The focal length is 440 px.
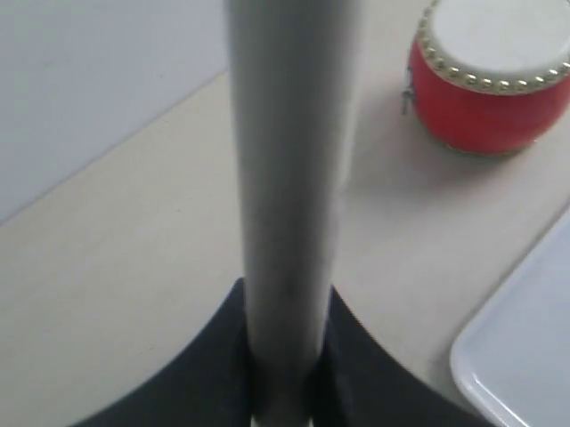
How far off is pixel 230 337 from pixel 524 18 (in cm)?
35.8

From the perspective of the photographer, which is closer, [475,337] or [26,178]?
[475,337]

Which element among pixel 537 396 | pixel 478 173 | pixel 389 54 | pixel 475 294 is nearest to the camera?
pixel 537 396

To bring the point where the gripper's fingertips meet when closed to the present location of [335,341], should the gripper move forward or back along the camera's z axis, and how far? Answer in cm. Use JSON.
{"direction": "back", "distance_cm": 3.6}

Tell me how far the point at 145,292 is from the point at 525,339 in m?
0.324

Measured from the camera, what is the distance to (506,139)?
1.197 feet

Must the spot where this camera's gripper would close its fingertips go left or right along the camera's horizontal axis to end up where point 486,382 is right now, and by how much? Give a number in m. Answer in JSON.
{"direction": "right", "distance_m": 0.147}

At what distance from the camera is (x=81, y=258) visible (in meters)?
0.450

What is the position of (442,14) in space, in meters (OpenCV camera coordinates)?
(0.128, -0.144, 0.357)

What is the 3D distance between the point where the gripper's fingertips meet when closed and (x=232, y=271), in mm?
296

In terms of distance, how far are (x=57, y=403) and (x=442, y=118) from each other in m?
0.413

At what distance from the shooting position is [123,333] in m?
0.403

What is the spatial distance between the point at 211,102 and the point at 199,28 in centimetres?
8.2

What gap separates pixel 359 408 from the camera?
2.47 inches

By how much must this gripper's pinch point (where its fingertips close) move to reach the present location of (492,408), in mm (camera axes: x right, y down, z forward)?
(147, 121, 194)

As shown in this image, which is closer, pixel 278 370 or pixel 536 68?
pixel 278 370

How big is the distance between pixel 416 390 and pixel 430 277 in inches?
12.54

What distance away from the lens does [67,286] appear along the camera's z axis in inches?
17.26

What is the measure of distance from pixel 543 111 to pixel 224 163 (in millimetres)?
293

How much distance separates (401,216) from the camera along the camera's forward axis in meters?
0.398

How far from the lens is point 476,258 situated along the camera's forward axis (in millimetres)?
368

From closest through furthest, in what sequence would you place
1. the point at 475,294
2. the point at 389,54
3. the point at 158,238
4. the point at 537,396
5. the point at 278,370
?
the point at 278,370 < the point at 537,396 < the point at 475,294 < the point at 158,238 < the point at 389,54

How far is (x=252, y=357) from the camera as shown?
88 mm

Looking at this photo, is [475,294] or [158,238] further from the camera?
[158,238]

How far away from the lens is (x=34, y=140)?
1.476 feet

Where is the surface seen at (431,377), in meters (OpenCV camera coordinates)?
(0.112, 0.139, 0.334)

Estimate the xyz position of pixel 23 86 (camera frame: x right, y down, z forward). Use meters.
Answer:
(-0.238, -0.098, 0.405)
